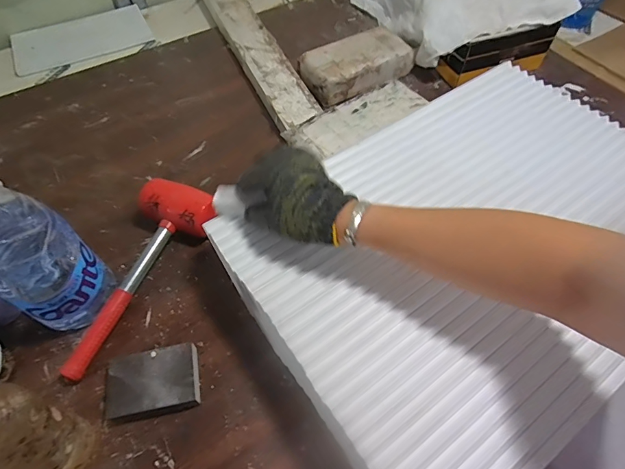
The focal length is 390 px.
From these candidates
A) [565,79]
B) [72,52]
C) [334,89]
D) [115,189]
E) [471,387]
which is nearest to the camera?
[471,387]

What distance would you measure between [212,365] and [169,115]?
49.1 cm

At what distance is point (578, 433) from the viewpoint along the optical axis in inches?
14.12

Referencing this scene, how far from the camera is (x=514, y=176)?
2.229ft

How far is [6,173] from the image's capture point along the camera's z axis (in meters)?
0.681

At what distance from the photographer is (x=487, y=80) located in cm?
66.0

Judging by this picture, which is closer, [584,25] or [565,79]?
[565,79]

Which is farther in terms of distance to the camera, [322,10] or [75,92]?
[322,10]

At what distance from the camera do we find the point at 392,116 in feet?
1.943

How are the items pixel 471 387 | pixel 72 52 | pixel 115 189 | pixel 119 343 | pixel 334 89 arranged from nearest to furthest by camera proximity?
pixel 471 387
pixel 119 343
pixel 115 189
pixel 334 89
pixel 72 52

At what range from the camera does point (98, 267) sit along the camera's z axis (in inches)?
20.13

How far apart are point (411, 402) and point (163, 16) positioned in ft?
3.401

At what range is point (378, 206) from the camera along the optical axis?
390 millimetres

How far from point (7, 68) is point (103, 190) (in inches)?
19.12

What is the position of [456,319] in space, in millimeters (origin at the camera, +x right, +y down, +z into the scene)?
(148, 87, 405)

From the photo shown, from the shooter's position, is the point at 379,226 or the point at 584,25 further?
the point at 584,25

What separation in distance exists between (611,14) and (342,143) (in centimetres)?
88.7

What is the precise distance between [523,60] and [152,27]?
84.8 centimetres

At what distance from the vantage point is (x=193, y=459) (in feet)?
1.453

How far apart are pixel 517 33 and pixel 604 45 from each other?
0.291m

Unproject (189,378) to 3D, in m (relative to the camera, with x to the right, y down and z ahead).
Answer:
(-0.145, 0.171, 0.464)

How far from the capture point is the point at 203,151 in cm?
70.4

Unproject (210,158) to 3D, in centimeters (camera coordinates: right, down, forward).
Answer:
(-18.0, -13.6, 69.6)
